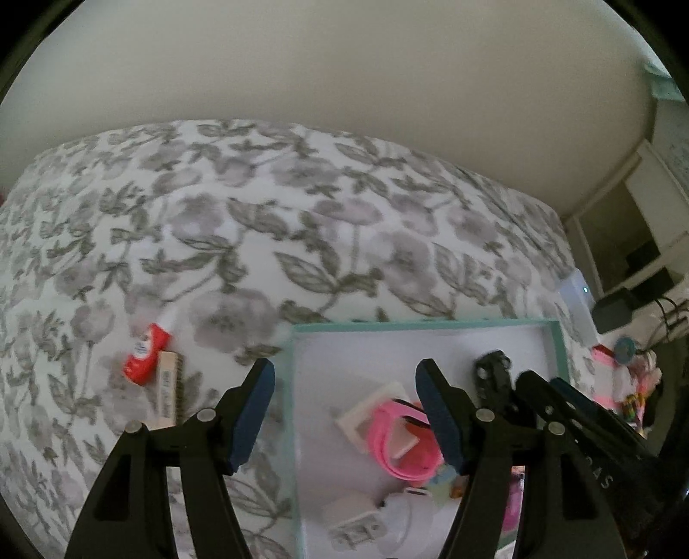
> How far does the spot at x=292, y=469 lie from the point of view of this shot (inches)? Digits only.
6.6
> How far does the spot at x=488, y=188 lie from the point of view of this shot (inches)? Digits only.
13.4
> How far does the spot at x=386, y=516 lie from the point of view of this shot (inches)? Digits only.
5.6
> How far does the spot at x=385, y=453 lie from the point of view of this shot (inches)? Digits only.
5.7
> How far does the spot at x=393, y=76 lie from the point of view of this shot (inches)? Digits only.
10.5
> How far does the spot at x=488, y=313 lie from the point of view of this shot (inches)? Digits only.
9.9
